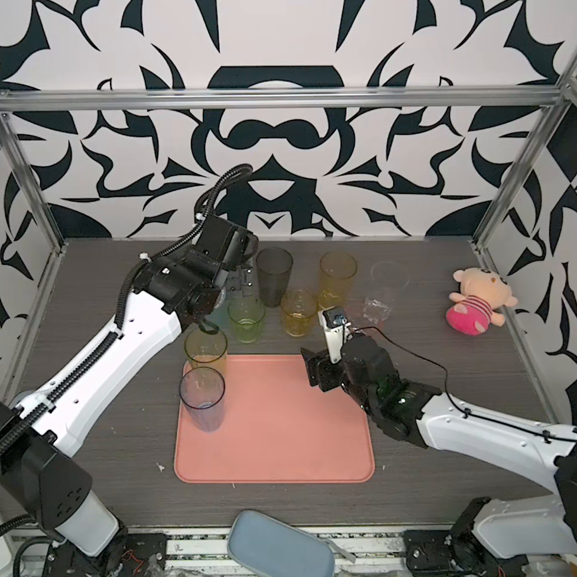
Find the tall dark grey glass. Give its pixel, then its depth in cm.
(276, 263), 101.5 cm
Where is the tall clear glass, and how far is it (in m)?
(387, 278), 0.981 m
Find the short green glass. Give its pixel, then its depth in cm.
(246, 318), 106.1 cm
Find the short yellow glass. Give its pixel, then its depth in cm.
(297, 306), 104.6 cm
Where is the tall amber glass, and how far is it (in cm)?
(337, 268), 100.2 cm
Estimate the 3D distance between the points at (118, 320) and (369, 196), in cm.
89.3
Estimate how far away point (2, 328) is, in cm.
103.1
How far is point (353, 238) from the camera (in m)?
1.288
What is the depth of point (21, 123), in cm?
102.2
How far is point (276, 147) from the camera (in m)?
1.074
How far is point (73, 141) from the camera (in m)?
1.056
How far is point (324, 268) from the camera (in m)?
1.003
